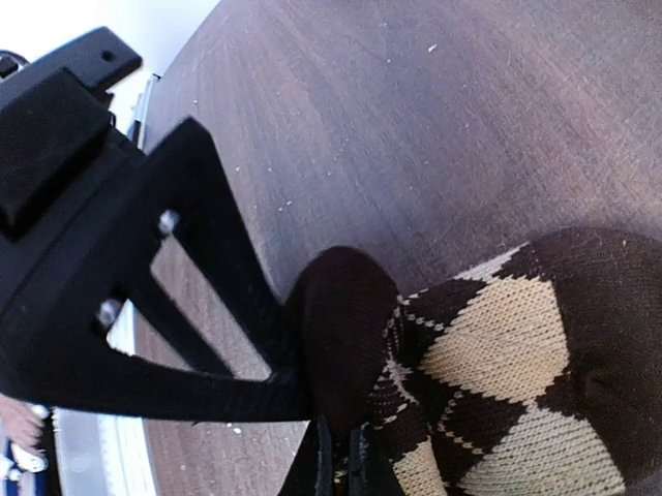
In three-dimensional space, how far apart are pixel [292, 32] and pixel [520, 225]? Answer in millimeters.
Roughly 197 millimeters.

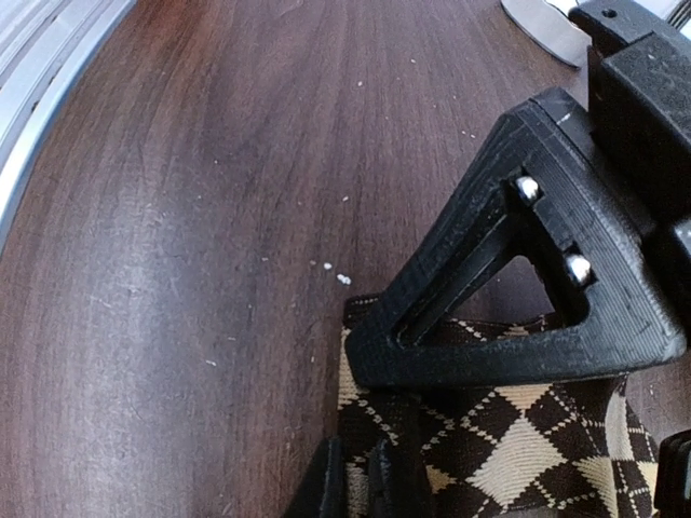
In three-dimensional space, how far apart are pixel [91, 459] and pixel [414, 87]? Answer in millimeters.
Roughly 212 millimeters.

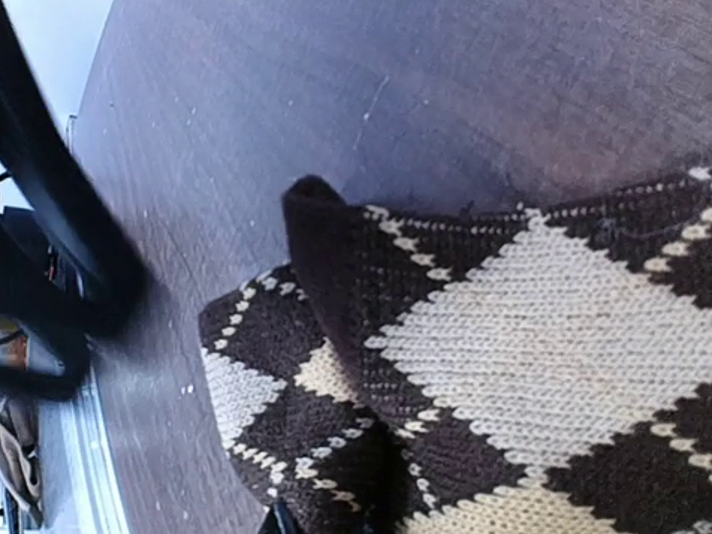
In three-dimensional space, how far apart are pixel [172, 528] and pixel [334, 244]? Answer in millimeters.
Roughly 164 millimeters.

